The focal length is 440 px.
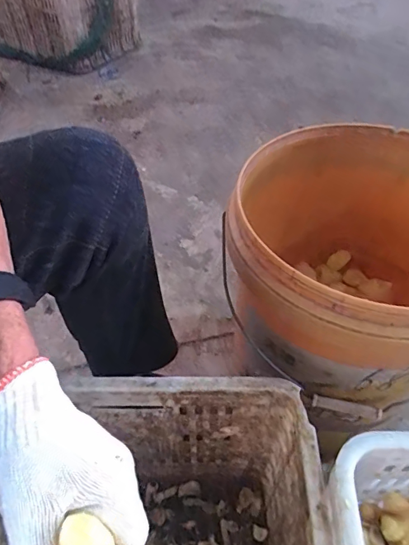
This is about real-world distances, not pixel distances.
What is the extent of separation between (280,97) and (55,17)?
2.407 feet

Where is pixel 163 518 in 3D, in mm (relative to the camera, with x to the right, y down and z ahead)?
(-54, 326, 593)

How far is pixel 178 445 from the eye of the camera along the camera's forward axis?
1.722ft

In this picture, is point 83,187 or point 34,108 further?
point 34,108

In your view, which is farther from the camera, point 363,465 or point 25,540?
point 363,465

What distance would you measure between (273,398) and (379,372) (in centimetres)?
11.8

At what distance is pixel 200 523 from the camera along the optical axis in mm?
588

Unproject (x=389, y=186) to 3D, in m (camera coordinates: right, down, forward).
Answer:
(0.253, -0.118, 0.598)

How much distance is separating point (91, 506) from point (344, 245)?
1.829 feet

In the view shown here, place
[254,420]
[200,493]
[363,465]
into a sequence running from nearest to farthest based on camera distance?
[363,465], [254,420], [200,493]

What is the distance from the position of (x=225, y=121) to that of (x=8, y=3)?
32.08 inches

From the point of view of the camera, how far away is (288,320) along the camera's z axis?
435 millimetres

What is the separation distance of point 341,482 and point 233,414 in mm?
142

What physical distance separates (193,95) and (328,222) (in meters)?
0.933

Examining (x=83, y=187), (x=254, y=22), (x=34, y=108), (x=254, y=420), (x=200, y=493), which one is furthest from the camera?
(x=254, y=22)

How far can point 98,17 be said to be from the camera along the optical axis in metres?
1.398

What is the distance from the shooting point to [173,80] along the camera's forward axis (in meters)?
1.552

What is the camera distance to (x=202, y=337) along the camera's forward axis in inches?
31.13

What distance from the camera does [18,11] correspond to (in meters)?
1.436

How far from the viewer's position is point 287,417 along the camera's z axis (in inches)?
17.41

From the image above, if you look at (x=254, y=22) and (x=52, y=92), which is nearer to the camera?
(x=52, y=92)

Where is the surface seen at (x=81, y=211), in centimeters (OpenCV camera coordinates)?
(-9.7, -4.9, 35.3)

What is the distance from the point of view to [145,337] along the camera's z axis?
51.7 cm
